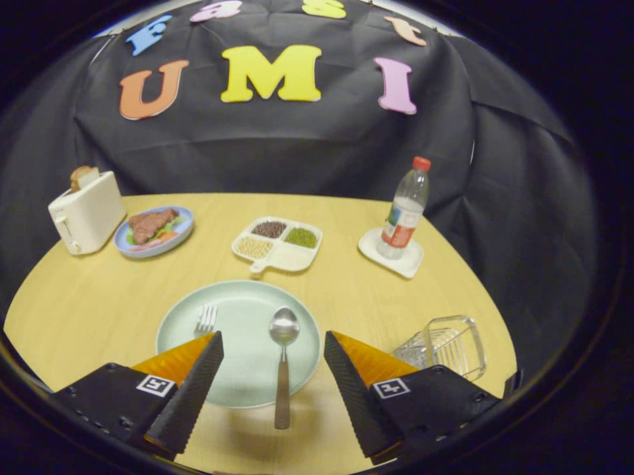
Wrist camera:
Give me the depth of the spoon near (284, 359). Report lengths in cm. Looks like 21.2 cm.
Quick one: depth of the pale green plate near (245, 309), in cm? That's 27.0 cm.
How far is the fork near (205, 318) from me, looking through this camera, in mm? Looks like 241 mm.
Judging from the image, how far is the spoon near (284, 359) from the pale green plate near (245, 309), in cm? Just about 10.1 cm.
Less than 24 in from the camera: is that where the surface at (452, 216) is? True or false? False
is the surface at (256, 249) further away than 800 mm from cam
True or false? False
